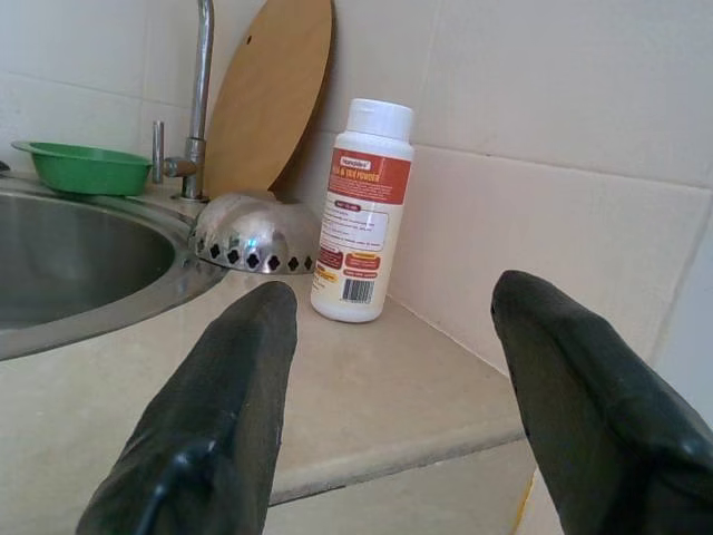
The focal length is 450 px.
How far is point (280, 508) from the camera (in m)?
0.154
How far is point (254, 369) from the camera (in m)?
0.067
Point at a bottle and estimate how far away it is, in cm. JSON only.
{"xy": [372, 156], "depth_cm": 27.0}
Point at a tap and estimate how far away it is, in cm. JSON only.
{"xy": [186, 166], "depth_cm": 56.8}
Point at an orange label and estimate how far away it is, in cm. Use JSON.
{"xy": [368, 177], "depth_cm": 27.2}
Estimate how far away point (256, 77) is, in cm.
55.4
